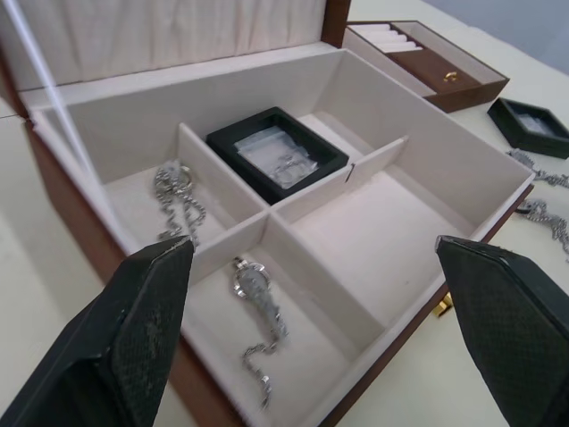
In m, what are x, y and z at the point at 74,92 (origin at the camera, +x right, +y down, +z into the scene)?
(-0.102, -0.059, 0.170)

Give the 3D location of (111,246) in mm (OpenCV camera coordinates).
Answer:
(-61, 12, 123)

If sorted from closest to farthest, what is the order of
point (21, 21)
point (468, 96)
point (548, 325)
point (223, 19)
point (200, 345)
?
point (548, 325)
point (200, 345)
point (21, 21)
point (223, 19)
point (468, 96)

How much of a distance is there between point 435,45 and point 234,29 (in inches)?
13.32

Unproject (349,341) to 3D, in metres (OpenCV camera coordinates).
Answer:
(0.032, 0.063, 0.173)

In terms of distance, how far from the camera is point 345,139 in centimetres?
28.4

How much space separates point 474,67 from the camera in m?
0.423

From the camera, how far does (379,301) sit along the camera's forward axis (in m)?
0.189

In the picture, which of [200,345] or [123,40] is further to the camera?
[123,40]

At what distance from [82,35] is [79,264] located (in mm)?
107

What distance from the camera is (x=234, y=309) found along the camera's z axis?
0.544 feet

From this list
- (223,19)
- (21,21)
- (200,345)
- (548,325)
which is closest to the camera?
(548,325)

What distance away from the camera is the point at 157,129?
0.626ft

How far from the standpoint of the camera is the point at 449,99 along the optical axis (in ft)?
1.160

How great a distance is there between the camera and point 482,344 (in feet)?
0.257

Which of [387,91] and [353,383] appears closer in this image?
[353,383]

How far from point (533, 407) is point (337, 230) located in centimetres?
15.2

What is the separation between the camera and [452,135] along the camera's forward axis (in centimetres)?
23.6

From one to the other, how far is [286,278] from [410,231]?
0.322 ft

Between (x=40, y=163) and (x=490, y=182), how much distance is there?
9.97 inches

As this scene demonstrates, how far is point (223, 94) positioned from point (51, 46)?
0.087m

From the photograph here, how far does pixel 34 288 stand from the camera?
15.2 cm

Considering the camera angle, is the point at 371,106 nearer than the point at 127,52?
No
